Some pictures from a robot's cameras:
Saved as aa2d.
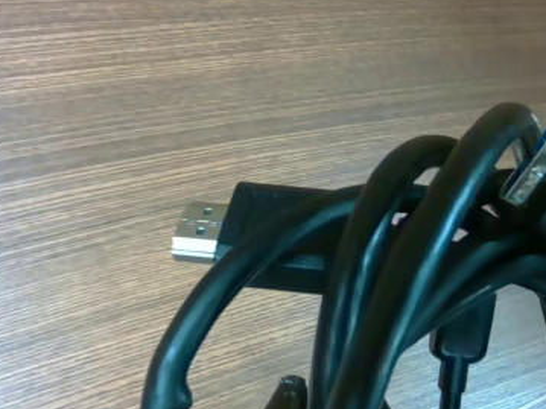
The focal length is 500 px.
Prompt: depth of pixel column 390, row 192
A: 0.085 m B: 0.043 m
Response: A: 0.085 m

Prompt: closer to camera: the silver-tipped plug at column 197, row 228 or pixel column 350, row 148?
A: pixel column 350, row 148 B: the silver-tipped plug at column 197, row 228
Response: B: the silver-tipped plug at column 197, row 228

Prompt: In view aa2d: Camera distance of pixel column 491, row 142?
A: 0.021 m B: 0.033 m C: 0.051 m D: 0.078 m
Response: D: 0.078 m

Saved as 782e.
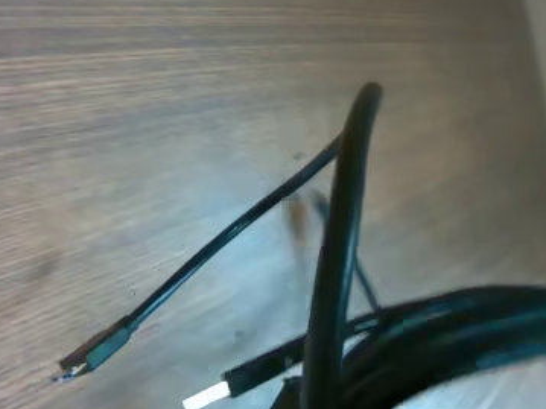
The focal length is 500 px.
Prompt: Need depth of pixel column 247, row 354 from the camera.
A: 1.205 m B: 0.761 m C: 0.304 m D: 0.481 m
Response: C: 0.304 m

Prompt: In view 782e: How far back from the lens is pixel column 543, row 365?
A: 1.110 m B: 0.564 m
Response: B: 0.564 m

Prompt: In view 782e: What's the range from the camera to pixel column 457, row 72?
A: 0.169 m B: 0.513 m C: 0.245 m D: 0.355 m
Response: B: 0.513 m

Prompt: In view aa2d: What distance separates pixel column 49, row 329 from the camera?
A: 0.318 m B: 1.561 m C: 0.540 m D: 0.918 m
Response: A: 0.318 m

